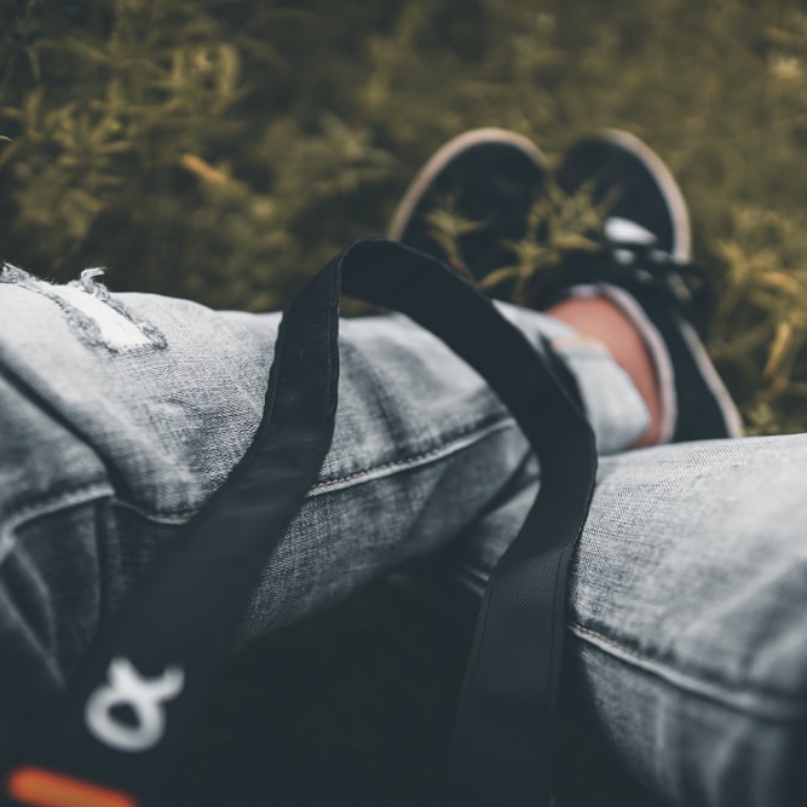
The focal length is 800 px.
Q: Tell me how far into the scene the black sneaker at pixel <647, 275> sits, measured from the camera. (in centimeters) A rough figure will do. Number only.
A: 60
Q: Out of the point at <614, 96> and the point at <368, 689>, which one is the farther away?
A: point at <614, 96>
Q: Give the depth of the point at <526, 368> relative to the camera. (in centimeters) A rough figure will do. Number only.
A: 37
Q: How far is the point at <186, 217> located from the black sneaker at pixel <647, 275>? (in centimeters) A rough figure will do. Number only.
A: 34
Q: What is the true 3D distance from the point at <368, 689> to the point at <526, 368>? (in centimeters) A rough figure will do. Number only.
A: 21
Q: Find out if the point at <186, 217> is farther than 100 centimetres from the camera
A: No
